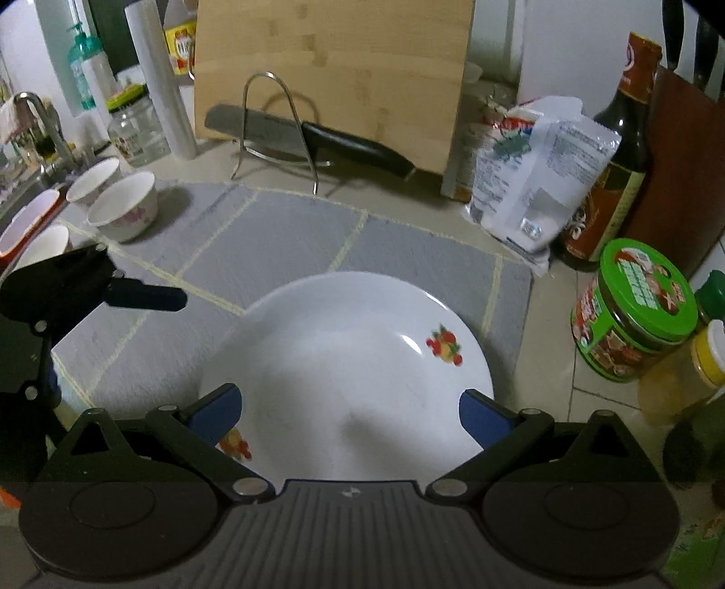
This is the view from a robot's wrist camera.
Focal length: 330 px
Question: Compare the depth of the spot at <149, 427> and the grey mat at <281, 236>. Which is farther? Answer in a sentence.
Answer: Between the grey mat at <281, 236> and the spot at <149, 427>, the one that lies farther from the camera is the grey mat at <281, 236>.

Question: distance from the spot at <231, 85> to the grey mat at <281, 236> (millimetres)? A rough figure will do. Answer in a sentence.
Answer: The Euclidean distance from the spot at <231, 85> to the grey mat at <281, 236> measures 217 mm.

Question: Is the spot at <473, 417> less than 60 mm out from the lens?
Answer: Nope.

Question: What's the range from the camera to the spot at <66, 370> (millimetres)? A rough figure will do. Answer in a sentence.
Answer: From where the picture was taken, the spot at <66, 370> is about 259 mm away.

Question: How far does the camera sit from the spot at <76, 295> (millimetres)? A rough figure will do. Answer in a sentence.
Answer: The spot at <76, 295> has a depth from the camera of 139 mm.

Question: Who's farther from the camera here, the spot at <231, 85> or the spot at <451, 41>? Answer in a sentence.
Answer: Of the two, the spot at <231, 85> and the spot at <451, 41>, the farther is the spot at <231, 85>.

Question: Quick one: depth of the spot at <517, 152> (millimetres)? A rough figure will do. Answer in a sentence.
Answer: The camera depth at the spot at <517, 152> is 247 mm.

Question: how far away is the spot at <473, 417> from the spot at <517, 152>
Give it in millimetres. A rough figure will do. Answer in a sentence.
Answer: The distance separating the spot at <517, 152> and the spot at <473, 417> is roughly 244 mm.

